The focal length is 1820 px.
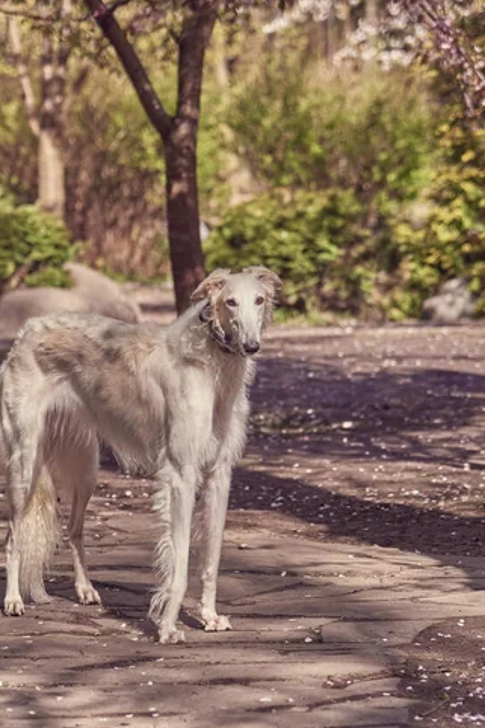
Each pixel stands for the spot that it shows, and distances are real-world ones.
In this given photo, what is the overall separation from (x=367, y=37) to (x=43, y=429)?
2452cm

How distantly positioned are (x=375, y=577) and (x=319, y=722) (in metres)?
2.49

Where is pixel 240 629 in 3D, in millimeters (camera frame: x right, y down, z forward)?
(-6, 1065, 7290)

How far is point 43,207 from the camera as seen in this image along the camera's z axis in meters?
28.2

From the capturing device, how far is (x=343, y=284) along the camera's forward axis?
2323cm

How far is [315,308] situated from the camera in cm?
2324

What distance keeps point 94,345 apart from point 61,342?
0.55 feet

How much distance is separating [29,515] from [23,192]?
2339cm

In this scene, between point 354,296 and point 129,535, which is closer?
point 129,535

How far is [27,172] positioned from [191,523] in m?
24.0

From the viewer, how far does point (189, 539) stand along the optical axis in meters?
7.54

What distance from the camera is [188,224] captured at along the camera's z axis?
1366cm

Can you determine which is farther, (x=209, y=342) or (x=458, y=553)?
(x=458, y=553)

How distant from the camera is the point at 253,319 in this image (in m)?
7.11

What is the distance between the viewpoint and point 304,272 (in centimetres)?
2271

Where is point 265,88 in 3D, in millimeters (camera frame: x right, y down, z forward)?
(320, -3898, 25708)

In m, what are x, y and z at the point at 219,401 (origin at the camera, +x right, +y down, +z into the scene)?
(-0.09, 0.15, 7.41)

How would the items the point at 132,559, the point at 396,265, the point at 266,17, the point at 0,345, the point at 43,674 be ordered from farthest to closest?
the point at 266,17, the point at 396,265, the point at 0,345, the point at 132,559, the point at 43,674

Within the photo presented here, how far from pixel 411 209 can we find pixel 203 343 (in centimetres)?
1693

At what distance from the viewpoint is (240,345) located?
23.3 feet

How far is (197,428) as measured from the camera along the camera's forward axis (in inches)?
289

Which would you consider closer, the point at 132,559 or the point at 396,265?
the point at 132,559

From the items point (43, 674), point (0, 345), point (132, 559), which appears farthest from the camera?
point (0, 345)
